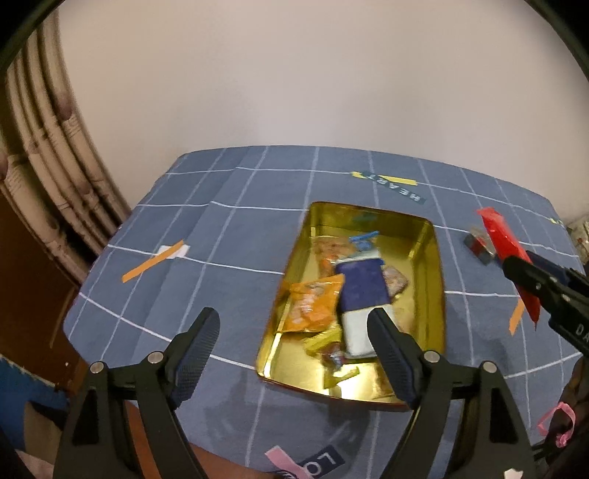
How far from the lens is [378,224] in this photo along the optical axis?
0.305m

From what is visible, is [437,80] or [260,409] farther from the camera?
[437,80]

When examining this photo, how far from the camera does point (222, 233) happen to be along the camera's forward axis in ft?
1.166

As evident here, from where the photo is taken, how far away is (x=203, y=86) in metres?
0.424

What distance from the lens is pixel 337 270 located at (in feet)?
0.825

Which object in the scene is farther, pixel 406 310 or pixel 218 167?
pixel 218 167

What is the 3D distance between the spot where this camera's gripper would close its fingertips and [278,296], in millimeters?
98

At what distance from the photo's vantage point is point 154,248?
0.351m

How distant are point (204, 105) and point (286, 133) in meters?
0.233

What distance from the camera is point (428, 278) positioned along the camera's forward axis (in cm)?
25.4

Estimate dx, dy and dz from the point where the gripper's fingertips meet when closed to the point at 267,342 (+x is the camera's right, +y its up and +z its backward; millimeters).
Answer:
(-25, -54, -76)

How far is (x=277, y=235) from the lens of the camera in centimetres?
34.3

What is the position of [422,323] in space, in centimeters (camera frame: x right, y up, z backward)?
(15.6, -8.8, -23.3)

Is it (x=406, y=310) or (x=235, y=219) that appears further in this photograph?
(x=235, y=219)

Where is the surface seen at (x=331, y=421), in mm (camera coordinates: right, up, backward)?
(38, -172, -179)

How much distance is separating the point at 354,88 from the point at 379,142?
0.144 m

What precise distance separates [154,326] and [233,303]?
0.121 m

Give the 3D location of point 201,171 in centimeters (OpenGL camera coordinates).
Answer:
(-22.4, 19.2, -49.7)

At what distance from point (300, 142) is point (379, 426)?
0.572 meters

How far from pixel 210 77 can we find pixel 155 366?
0.594m

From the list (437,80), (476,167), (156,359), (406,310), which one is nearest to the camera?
(156,359)

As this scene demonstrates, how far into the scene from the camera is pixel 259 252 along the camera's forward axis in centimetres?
32.5

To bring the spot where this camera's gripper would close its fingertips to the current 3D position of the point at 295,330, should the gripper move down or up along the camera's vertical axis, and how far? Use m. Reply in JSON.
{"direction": "down", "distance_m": 0.048}

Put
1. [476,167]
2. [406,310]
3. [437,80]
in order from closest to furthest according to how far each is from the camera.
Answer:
[406,310]
[437,80]
[476,167]

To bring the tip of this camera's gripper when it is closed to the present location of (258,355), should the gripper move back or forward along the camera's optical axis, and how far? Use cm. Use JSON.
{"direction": "forward", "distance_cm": 5.6}

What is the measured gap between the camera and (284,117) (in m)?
0.472

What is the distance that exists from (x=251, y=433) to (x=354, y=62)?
2.043 ft
